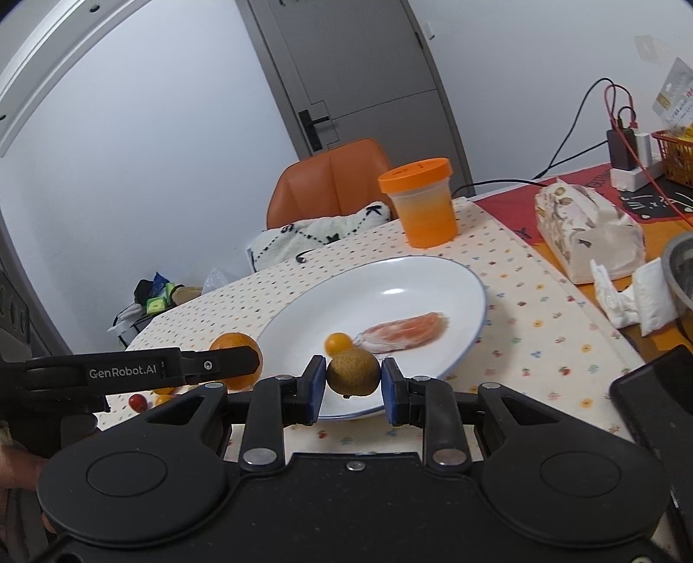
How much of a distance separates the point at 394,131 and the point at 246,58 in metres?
0.930

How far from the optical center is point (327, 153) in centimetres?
102.3

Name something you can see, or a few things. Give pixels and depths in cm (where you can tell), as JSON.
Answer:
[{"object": "small brown fruit", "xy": [353, 372], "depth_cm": 12.6}, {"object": "peeled citrus segment", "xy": [405, 332], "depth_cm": 25.2}, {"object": "small yellow-orange fruit", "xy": [339, 343]}]

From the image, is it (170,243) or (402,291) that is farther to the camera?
(170,243)

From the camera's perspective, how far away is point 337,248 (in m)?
0.563

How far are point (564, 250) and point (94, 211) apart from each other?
95.47 inches

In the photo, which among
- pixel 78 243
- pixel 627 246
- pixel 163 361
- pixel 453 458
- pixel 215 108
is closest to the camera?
pixel 453 458

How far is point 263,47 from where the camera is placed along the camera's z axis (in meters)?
1.336

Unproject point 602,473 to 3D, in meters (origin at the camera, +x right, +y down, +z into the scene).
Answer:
(0.048, 0.036, 0.041)

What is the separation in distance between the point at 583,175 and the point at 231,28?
1.833 metres

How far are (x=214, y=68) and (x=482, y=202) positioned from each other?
1.688m

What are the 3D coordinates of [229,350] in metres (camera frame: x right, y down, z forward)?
(-0.067, 0.034, 0.162)

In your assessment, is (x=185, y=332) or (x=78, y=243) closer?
(x=185, y=332)

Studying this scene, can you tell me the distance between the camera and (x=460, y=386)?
211 mm

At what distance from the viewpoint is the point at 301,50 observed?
1.364 meters

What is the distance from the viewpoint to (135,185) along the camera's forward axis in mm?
1590

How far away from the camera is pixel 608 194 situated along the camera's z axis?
37.9 centimetres

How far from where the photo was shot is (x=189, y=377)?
141mm
